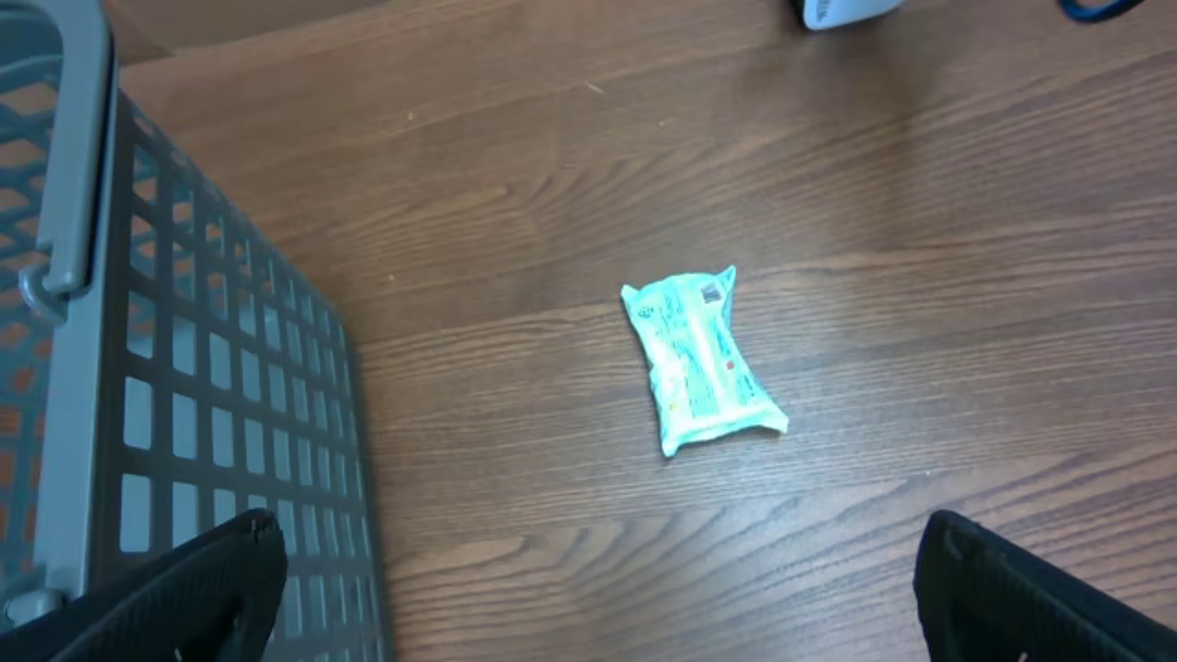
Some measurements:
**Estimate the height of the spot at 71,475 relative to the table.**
About 269 millimetres

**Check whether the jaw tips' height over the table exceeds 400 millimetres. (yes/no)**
No

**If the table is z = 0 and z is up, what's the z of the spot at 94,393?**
About 269 millimetres

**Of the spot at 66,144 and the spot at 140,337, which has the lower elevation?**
The spot at 140,337

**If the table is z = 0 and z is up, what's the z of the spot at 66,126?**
About 278 millimetres

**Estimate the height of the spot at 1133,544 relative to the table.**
About 0 millimetres

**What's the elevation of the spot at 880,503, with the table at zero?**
About 0 millimetres

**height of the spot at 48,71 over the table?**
About 247 millimetres

